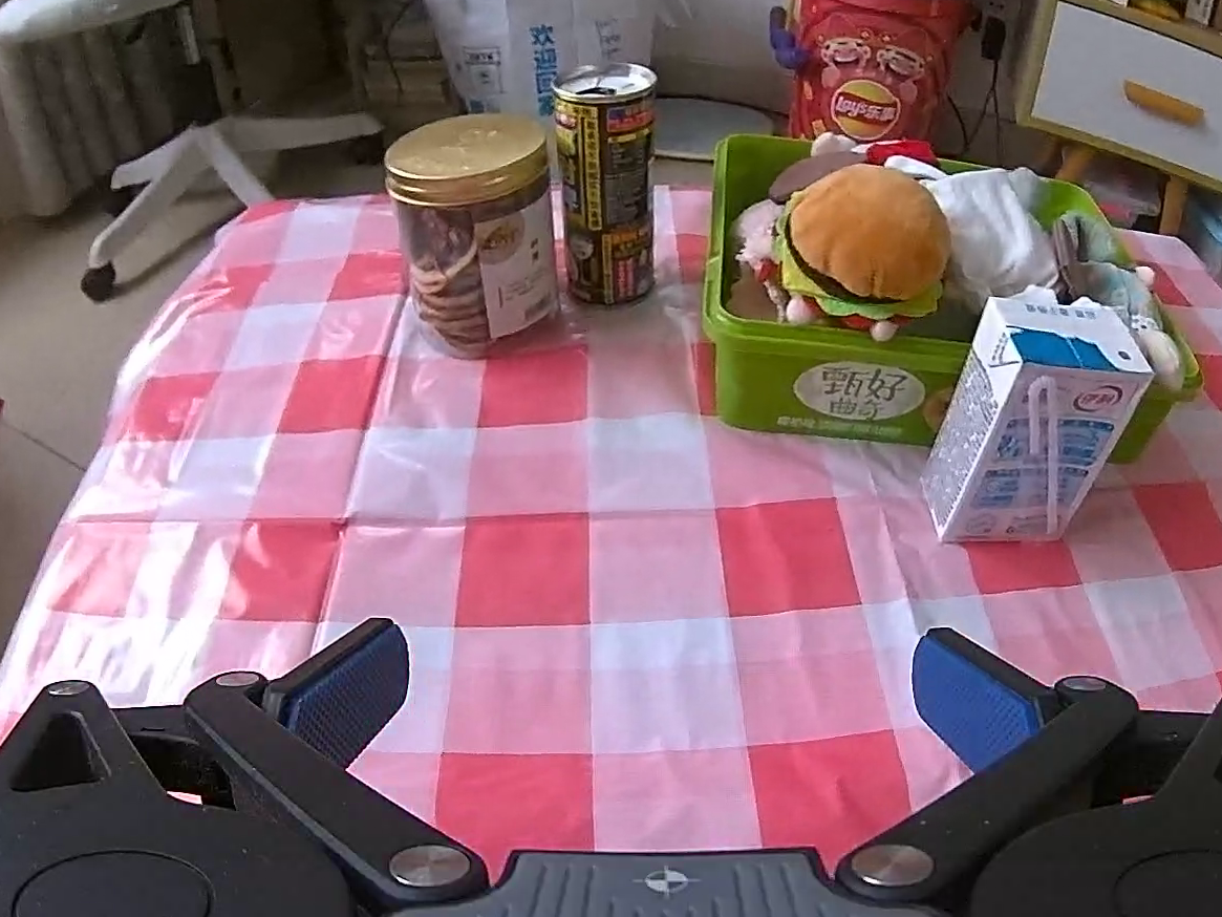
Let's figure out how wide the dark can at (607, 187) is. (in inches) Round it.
2 inches
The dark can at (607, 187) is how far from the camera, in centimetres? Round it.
39 centimetres
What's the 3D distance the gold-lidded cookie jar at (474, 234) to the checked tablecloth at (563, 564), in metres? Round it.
0.16 metres
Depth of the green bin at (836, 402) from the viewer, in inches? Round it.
14 inches
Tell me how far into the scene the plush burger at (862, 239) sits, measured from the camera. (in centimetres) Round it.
29 centimetres
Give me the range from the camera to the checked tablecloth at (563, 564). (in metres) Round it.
0.32 metres
